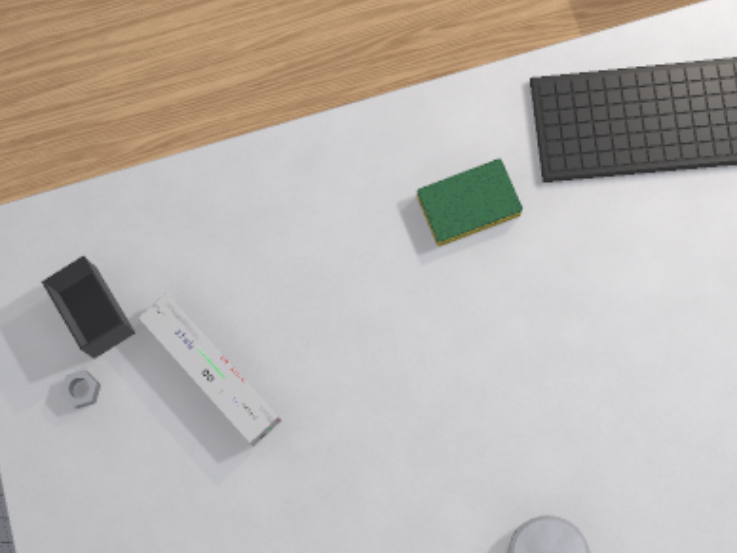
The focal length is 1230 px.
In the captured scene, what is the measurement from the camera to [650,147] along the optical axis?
4.801ft

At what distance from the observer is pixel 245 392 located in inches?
54.59

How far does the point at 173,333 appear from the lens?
4.607 ft

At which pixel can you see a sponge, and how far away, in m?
(470, 202), 1.441 m

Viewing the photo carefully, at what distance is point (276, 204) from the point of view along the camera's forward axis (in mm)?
1476

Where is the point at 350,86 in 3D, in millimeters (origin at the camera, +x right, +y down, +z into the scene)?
(-35, -360, 2320)

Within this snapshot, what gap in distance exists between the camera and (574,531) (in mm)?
1347

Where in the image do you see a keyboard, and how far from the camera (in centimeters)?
(692,114), 147.1 centimeters

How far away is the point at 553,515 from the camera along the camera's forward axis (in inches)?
53.36

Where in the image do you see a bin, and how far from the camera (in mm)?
(88,306), 1452 mm

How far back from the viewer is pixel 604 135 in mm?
1468

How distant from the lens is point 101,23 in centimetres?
236.6

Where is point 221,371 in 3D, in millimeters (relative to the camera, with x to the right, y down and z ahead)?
(-168, 108, 1393)
